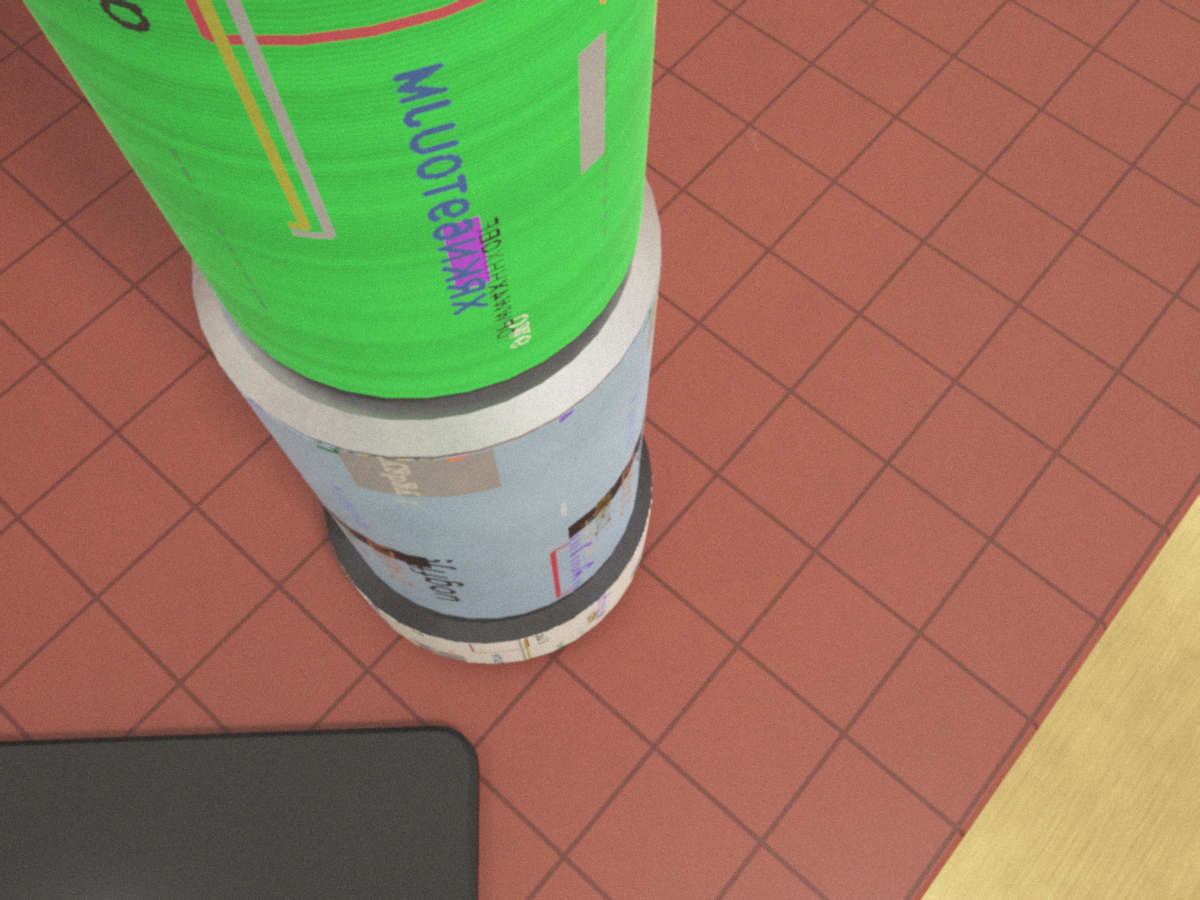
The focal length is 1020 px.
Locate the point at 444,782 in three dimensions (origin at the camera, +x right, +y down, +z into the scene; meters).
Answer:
(-0.039, 0.084, 0.257)

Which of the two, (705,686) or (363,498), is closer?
(363,498)

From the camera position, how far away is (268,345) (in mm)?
139

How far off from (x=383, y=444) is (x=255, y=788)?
150 mm

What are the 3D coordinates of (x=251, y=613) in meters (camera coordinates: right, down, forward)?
(-0.096, 0.045, 0.282)

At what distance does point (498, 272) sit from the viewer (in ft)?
0.39

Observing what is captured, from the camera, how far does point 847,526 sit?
11.50 inches

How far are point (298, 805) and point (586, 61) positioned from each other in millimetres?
214

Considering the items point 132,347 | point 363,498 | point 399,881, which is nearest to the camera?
point 363,498

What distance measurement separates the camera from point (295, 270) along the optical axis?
113mm

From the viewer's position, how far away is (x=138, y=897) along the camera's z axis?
0.810ft

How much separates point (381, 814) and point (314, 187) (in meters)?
0.20

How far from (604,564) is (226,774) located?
0.11 meters

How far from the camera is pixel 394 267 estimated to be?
0.11m

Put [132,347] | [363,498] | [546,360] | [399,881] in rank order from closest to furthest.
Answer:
1. [546,360]
2. [363,498]
3. [399,881]
4. [132,347]

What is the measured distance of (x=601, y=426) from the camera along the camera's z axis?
16.8cm

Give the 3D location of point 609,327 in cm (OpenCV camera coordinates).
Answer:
(0.1, -1.8, 15.2)

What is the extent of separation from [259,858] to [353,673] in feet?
0.17

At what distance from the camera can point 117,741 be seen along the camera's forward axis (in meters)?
0.26

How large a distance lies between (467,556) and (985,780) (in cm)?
15.9

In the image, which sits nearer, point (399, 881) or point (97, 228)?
point (399, 881)

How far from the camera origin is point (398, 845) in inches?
9.90

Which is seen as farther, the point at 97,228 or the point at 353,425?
the point at 97,228
